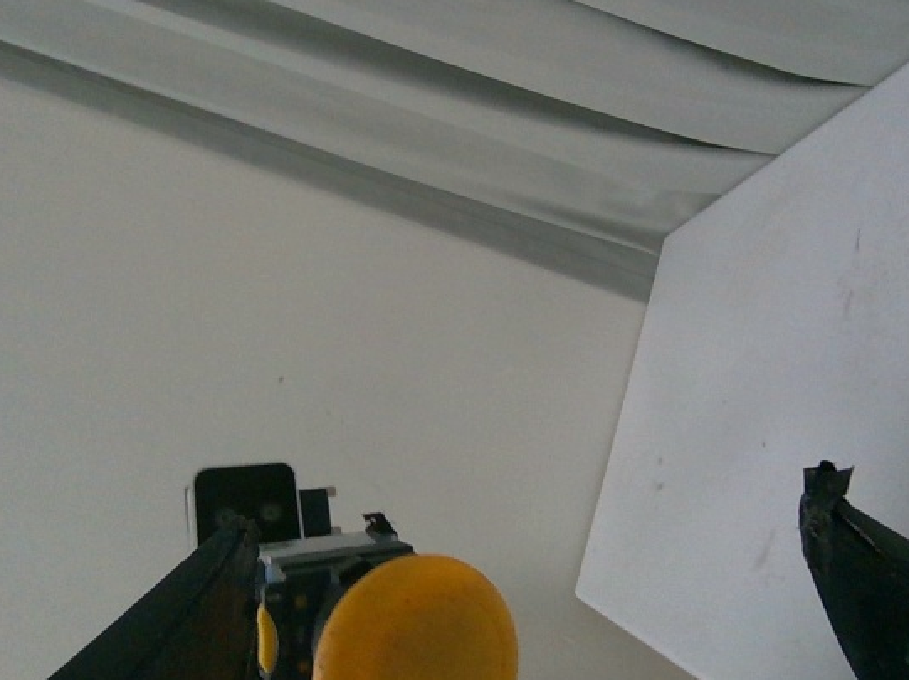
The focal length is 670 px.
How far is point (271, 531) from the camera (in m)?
0.262
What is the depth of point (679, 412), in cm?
69.7
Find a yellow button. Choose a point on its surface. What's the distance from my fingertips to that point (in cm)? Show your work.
Where the fingertips would meet: pixel (500, 519), depth ~ 10.0 cm
Yellow button: pixel (415, 667), depth ~ 11.0 cm
Forward = object depth - fingertip depth = 11.0 - 10.0 = 1.0 cm
Right of the fingertips ~ -1.3 cm
Down from the fingertips ~ 2.7 cm
Distance = sqrt(forward**2 + right**2 + down**2) = sqrt(1.0**2 + (-1.3)**2 + 2.7**2) = 3.2 cm
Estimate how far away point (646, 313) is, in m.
0.869
